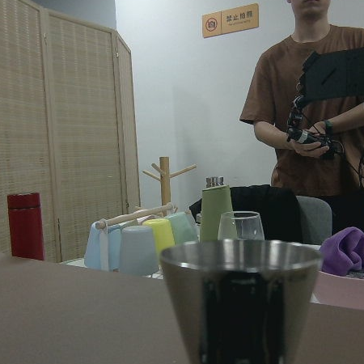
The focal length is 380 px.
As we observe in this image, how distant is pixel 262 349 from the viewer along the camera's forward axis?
0.197 metres

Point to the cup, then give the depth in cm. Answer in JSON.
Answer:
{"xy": [240, 304], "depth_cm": 19.5}

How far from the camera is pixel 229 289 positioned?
0.644 feet

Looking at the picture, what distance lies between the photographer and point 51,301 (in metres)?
0.516

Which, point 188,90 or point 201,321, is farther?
point 188,90

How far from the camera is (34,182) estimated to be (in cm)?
158.5

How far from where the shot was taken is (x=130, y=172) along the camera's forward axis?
82.83 inches

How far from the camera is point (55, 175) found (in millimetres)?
1684

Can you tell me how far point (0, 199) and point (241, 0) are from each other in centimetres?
193.5

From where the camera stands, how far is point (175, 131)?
272.8cm

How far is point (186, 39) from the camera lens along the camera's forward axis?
2652 mm

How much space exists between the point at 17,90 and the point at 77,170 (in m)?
0.440

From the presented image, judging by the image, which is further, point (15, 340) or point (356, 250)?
point (356, 250)

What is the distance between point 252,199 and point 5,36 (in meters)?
1.100

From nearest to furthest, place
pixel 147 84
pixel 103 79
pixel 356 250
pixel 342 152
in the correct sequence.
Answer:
pixel 356 250 < pixel 342 152 < pixel 103 79 < pixel 147 84

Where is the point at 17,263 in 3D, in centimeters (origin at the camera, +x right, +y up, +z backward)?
(-30.4, -15.1, -71.5)

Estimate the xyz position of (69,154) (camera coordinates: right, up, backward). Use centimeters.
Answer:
(-51.2, 12.3, -174.6)

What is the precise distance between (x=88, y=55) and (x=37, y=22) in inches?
11.14
